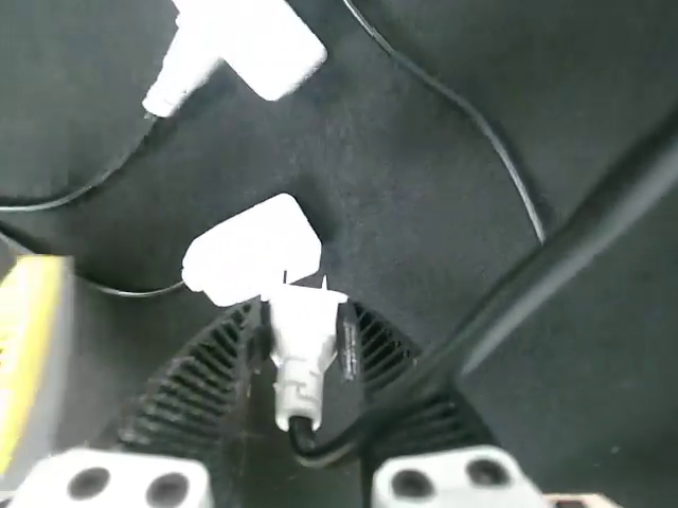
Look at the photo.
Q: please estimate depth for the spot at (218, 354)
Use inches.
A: Approximately 4.1 inches
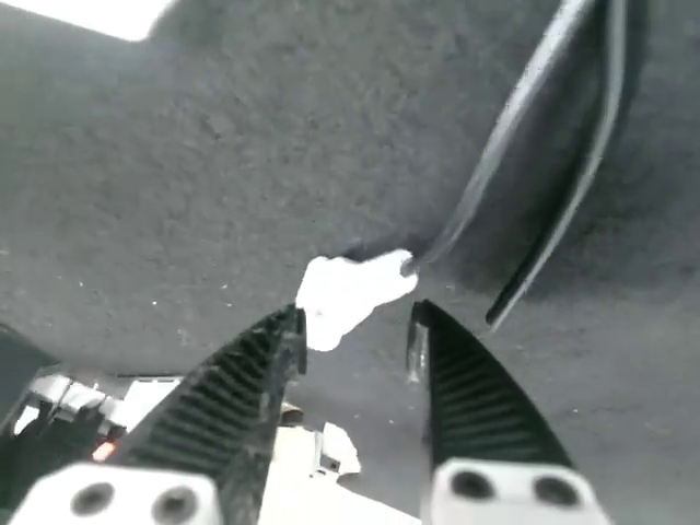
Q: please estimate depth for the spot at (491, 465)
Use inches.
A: Approximately 3.2 inches
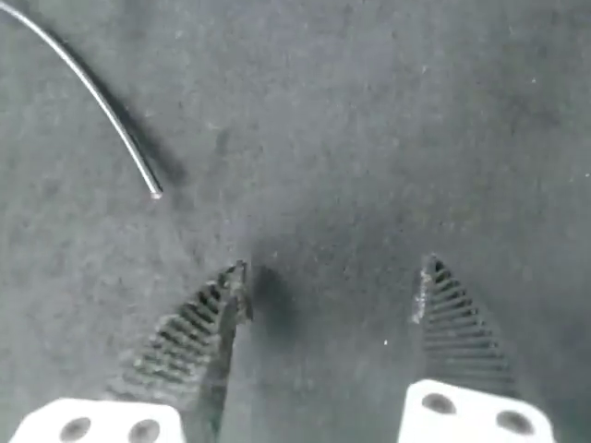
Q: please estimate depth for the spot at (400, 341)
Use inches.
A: Approximately 5.2 inches
